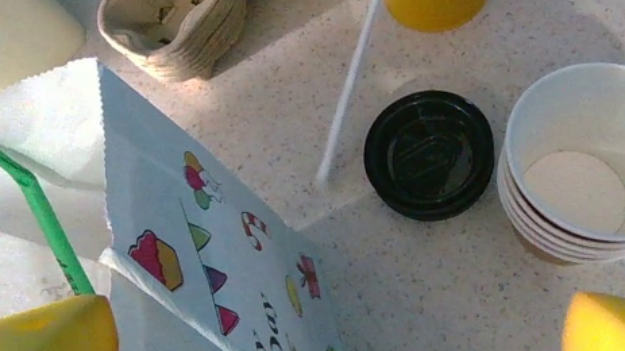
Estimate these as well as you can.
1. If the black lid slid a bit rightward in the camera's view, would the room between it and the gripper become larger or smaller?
Larger
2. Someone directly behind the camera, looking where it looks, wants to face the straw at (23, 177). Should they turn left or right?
Left
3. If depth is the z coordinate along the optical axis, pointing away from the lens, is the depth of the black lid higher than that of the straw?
Yes
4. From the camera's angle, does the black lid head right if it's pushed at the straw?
No
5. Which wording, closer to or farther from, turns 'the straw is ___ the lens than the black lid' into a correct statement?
Closer to
